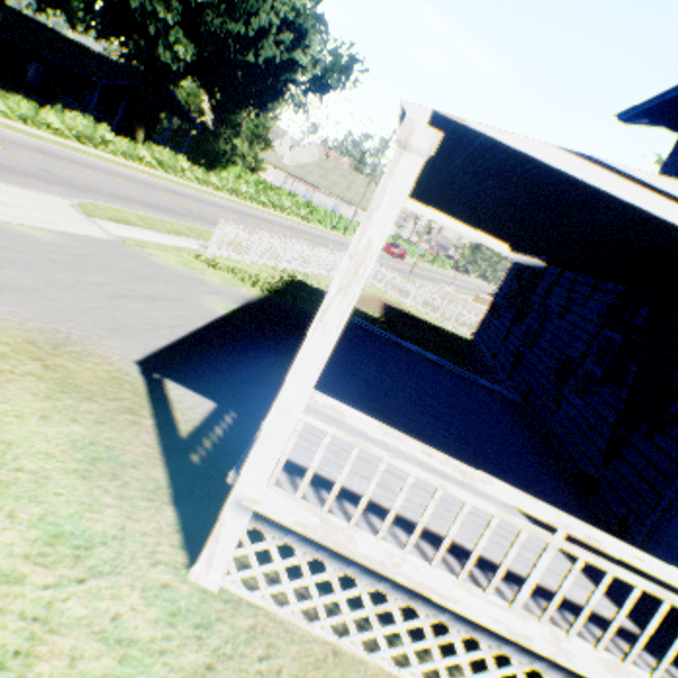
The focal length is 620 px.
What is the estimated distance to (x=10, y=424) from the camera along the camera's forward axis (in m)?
6.41

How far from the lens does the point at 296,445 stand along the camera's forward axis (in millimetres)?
6866

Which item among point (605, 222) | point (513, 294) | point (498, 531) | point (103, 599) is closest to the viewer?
point (103, 599)

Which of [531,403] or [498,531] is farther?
[531,403]

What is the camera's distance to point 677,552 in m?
7.78

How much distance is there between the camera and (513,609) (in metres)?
5.44

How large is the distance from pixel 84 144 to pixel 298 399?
33363 millimetres

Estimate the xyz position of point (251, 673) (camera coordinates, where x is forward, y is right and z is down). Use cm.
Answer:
(487, -68, 260)

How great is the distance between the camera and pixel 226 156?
6585cm

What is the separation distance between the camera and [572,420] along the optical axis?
12274 millimetres

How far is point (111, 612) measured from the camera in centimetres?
476

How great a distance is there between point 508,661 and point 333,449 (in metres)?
2.86

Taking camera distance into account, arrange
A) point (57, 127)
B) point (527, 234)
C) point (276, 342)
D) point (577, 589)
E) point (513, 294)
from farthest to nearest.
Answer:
point (57, 127), point (513, 294), point (276, 342), point (527, 234), point (577, 589)

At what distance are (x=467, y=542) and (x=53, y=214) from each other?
13489mm

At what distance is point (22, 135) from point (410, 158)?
26.7m

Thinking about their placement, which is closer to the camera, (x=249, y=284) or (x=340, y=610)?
(x=340, y=610)

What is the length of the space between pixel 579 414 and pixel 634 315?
2.11 meters

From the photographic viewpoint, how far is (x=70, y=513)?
5.58 m

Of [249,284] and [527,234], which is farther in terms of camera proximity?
[249,284]

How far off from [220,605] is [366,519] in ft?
5.04

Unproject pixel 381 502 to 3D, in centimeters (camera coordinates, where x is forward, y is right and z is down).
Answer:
(654, 44, 170)

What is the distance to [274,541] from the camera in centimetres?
553

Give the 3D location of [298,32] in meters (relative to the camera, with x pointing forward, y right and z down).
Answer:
(37.39, -2.50, -18.68)
